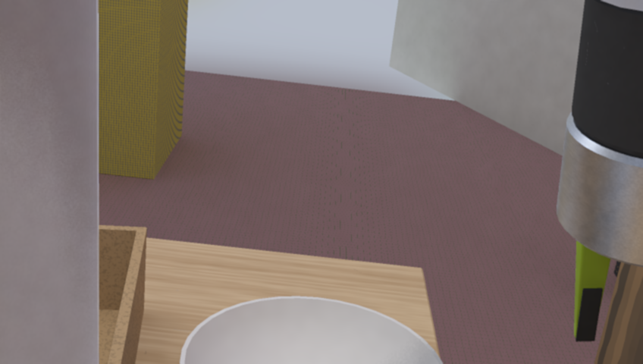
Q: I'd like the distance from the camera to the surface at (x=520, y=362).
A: 2.30 metres
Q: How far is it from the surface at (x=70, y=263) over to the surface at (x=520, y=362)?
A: 2.27 metres
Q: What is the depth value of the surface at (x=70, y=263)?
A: 0.17 metres
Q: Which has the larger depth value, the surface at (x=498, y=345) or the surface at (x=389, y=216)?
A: the surface at (x=389, y=216)
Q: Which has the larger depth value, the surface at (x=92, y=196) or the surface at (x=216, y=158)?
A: the surface at (x=216, y=158)
